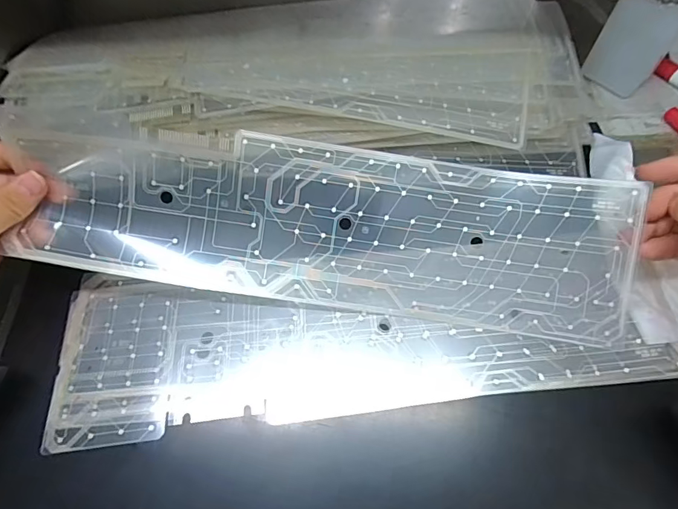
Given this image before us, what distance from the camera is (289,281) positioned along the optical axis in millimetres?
309

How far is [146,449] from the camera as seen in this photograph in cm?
27.5

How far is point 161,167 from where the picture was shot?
0.302 meters

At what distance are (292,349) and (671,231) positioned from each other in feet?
0.871

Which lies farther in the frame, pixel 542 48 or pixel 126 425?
pixel 542 48

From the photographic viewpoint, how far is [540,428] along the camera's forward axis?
268 mm

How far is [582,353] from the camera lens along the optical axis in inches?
11.44

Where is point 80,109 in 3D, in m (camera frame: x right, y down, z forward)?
(-0.193, -0.108, 0.335)

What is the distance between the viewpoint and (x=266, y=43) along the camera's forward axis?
37.1 centimetres

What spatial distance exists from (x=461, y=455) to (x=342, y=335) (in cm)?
10.8

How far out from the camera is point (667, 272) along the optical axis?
315 mm

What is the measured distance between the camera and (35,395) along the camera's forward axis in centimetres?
29.2

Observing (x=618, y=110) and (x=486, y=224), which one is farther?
(x=618, y=110)

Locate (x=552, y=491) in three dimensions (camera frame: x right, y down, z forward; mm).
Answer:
(126, 140, 251)

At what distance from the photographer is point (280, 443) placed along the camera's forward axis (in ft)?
0.891

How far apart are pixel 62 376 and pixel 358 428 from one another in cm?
20.2

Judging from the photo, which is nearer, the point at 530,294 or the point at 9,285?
the point at 530,294

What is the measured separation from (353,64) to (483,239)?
0.174m

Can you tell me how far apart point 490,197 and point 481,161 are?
0.196 ft

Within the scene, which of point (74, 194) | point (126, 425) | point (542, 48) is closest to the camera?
point (126, 425)

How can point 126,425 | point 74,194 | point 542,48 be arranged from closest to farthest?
point 126,425 < point 74,194 < point 542,48

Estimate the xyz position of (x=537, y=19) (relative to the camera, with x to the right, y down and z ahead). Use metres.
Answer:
(0.175, -0.207, 0.382)

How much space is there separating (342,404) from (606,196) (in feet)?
0.729
